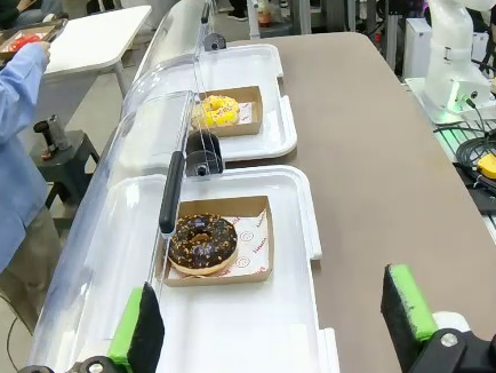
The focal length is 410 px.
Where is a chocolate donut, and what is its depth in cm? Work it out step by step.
Pixel: (204, 240)
Opposite edges: (170, 244), (236, 244)
Apparent size = 236 - 170 = 66 px
True size ≈ 8.3 cm
Distance from the camera = focal length · true size / apparent size = 410 · 8.3 / 66 = 51.6 cm
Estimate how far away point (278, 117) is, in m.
0.754
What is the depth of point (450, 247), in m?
0.489
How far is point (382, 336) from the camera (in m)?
0.411
